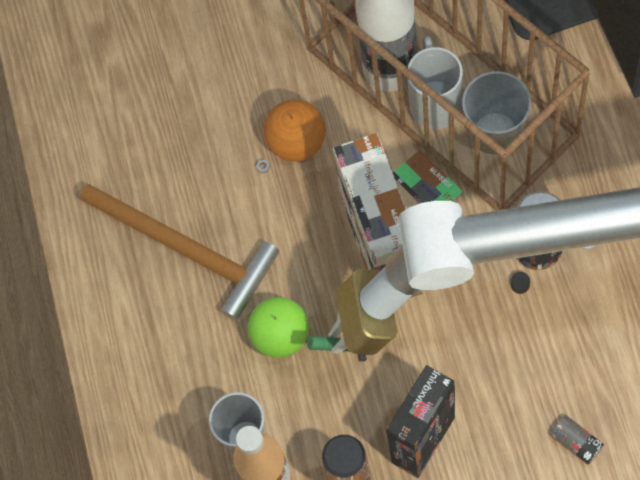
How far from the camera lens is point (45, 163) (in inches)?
94.46

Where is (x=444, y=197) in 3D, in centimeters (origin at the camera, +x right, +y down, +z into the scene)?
(16.8, -5.7, 233.5)

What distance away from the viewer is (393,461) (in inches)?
86.42

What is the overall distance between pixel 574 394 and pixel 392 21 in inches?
20.98

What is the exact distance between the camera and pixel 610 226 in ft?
6.217

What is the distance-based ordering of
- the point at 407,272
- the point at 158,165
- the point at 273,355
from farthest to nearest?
the point at 158,165 → the point at 273,355 → the point at 407,272

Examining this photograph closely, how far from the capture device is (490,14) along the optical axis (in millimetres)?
2427

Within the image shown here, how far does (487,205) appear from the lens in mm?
2327

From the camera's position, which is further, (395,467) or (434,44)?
(434,44)

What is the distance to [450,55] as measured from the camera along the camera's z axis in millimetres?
2301

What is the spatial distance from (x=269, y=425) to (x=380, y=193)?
13.62 inches

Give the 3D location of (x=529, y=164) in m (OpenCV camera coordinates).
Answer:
(0.273, -0.098, 2.253)

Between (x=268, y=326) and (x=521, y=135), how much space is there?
0.403 m

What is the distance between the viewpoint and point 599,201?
1.904 meters

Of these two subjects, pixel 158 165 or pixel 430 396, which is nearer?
pixel 430 396

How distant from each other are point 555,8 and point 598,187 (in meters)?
0.271

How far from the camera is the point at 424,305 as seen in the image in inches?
89.94
